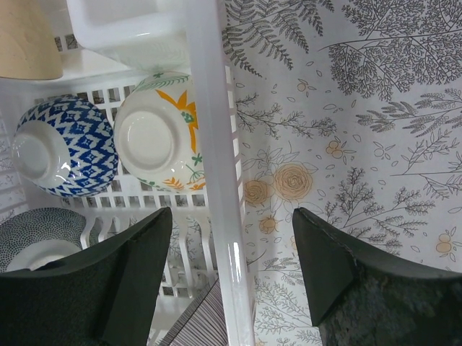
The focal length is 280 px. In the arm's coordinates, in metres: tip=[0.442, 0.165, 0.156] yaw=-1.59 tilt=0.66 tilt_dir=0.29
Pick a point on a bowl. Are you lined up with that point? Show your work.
Bowl: at (63, 148)
Where the gripper would land, going straight down: (233, 209)
Error right in the picture ≈ -0.193 m
Error up in the picture ≈ 0.015 m
Picture right, in the arm's axes = (cos(yaw), sin(yaw)) = (cos(-1.59), sin(-1.59)) = (-0.019, -1.000)
Picture up, in the arm's axes = (-sin(yaw), cos(yaw)) = (1.000, -0.019)
Move = error right × picture right + error up × picture up = -0.193 × (-0.019, -1.000) + 0.015 × (1.000, -0.019) = (0.019, 0.193) m
Target = tip + move = (0.442, 0.165) + (0.019, 0.193) = (0.461, 0.358) m
Length of the move = √(0.019² + 0.193²) = 0.194 m
Lined up (within 0.02 m)? 0.194 ≥ 0.02, so no
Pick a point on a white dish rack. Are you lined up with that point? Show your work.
White dish rack: at (94, 77)
Where the gripper would land, going straight down: (233, 209)
Error right in the picture ≈ -0.176 m
Error up in the picture ≈ 0.084 m
Picture right, in the arm's axes = (cos(yaw), sin(yaw)) = (cos(-1.59), sin(-1.59)) = (-0.019, -1.000)
Picture up, in the arm's axes = (-sin(yaw), cos(yaw)) = (1.000, -0.019)
Move = error right × picture right + error up × picture up = -0.176 × (-0.019, -1.000) + 0.084 × (1.000, -0.019) = (0.087, 0.174) m
Target = tip + move = (0.442, 0.165) + (0.087, 0.174) = (0.529, 0.339) m
Length of the move = √(0.087² + 0.174²) = 0.195 m
Lined up (within 0.02 m)? 0.195 ≥ 0.02, so no
